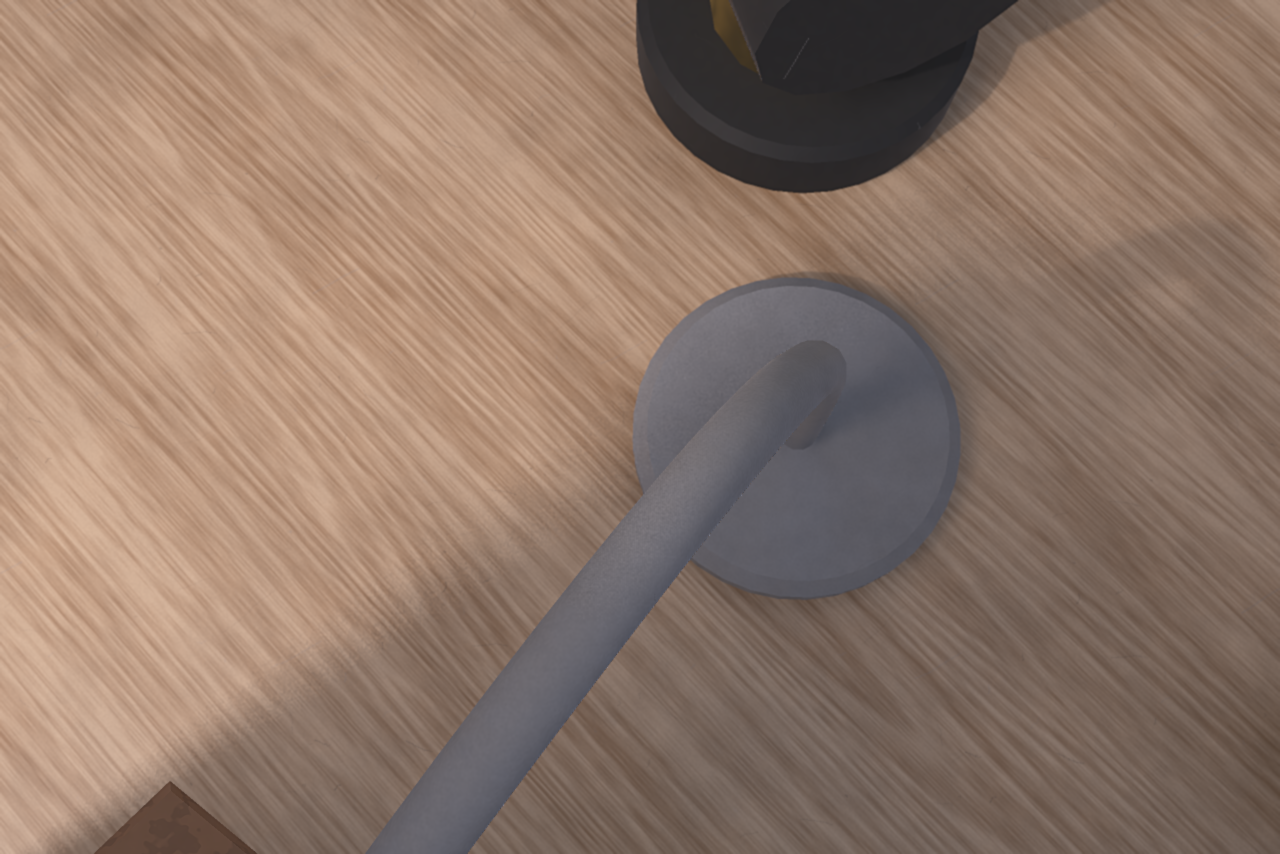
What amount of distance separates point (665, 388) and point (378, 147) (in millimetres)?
146

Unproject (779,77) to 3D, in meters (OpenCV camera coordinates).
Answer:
(0.043, -0.107, 0.413)

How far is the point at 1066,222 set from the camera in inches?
19.64

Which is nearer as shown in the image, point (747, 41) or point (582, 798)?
point (747, 41)

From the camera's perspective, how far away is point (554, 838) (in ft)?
1.47

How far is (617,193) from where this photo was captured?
0.50m

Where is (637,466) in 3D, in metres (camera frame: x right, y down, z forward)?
(-0.001, 0.014, 0.463)

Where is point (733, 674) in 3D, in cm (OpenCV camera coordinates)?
(3.2, 8.5, 46.1)

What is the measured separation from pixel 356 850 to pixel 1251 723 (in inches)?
11.99

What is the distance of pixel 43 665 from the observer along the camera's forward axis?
460mm

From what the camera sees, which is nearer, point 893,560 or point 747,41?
point 747,41

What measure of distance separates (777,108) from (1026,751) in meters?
0.24

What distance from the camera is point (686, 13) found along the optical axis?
18.86 inches

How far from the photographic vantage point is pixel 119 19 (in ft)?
1.69

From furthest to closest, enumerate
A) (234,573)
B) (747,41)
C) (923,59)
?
1. (234,573)
2. (923,59)
3. (747,41)

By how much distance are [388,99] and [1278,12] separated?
0.34 m

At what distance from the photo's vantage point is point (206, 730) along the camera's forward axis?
0.46 metres

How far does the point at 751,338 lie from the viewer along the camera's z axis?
0.47 meters

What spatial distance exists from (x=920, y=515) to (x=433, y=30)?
0.26 m

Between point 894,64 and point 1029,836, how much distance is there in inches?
10.16

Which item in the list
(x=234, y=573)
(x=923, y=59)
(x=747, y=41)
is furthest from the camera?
(x=234, y=573)

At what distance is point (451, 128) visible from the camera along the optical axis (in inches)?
19.93
